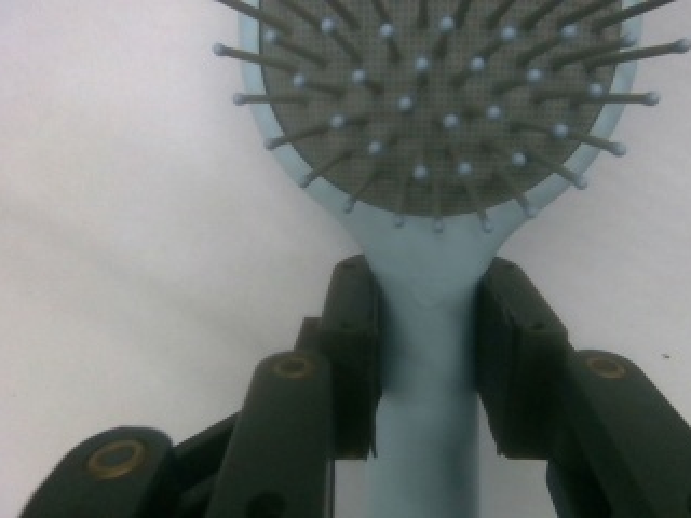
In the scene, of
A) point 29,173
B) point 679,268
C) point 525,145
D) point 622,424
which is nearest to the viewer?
point 622,424

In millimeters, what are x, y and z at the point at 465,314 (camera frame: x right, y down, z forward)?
(23, 10, 88)

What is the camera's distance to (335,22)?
0.252 ft

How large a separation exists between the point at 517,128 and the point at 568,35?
0.015 m

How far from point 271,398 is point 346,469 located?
9.7cm

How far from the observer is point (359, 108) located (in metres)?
0.080

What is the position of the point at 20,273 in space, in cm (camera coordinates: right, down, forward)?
(-9.8, 0.4, 14.9)

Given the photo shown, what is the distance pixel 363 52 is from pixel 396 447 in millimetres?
73

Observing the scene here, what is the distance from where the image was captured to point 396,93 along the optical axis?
7.8cm

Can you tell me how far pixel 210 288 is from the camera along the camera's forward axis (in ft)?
0.469

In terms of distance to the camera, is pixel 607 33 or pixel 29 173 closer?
pixel 607 33

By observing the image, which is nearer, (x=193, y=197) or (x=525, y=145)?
(x=525, y=145)

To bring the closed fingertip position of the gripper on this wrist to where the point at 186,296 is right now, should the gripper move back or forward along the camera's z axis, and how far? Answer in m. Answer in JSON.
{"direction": "forward", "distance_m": 0.033}

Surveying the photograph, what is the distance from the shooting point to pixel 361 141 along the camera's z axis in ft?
0.267

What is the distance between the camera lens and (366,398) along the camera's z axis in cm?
7.6

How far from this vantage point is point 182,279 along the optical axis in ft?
0.471

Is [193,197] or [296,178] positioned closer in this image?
[296,178]

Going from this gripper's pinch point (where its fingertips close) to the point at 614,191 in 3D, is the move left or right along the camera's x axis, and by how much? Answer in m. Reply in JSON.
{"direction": "right", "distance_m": 0.057}

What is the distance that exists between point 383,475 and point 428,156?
0.208 ft

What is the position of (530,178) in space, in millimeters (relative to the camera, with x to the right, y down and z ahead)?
(32, -14, 78)

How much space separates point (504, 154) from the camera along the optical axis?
3.05 inches

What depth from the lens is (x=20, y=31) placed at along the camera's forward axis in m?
0.141

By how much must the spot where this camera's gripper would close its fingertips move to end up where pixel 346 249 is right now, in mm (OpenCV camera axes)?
(-17, -9, 25)

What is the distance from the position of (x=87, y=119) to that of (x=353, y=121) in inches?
3.89

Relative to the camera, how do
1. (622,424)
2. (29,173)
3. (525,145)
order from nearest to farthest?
(622,424) → (525,145) → (29,173)

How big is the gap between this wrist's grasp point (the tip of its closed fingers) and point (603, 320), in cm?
6.0

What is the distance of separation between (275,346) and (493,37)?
0.338ft
